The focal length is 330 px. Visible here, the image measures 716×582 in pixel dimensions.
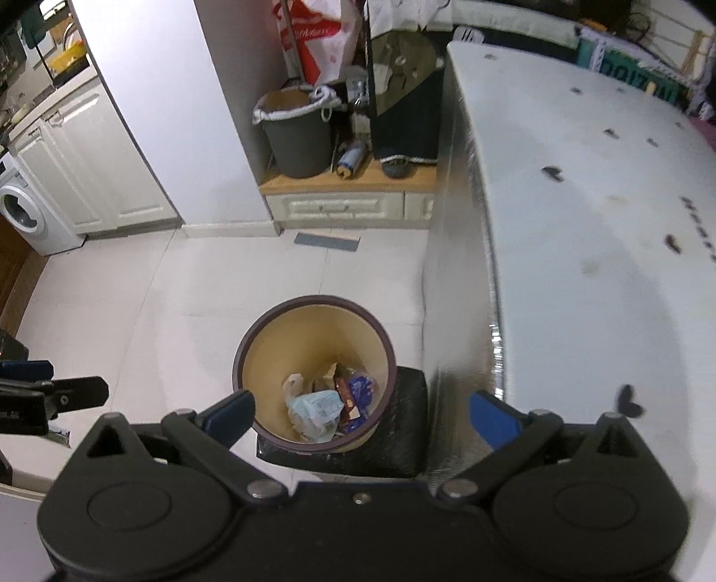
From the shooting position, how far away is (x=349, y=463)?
654 mm

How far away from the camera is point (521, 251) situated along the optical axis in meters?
0.261

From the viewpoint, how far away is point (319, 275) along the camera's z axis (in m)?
1.176

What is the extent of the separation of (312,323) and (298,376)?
0.127 metres

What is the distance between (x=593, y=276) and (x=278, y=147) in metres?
1.006

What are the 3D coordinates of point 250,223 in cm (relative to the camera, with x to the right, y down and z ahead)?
(-45.6, -35.0, 124.4)

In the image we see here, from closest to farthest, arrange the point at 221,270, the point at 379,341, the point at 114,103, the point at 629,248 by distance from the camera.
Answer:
the point at 629,248 → the point at 379,341 → the point at 114,103 → the point at 221,270

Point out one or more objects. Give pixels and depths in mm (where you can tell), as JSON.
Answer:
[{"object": "round bin", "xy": [268, 326], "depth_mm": 533}, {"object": "washing machine", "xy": [17, 215]}]

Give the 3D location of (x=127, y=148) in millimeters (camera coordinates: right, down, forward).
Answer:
(-891, -610, 905)

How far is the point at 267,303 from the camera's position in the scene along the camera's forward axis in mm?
1141

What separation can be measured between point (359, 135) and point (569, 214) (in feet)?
3.126

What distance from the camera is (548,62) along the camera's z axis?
20.27 inches

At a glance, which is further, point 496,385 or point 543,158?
point 543,158

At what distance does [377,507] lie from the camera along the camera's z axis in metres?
0.051

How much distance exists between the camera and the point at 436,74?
0.752 metres

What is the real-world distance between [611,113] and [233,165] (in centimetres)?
107.7

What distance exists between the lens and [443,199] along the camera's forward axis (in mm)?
647

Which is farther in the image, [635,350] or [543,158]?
[543,158]
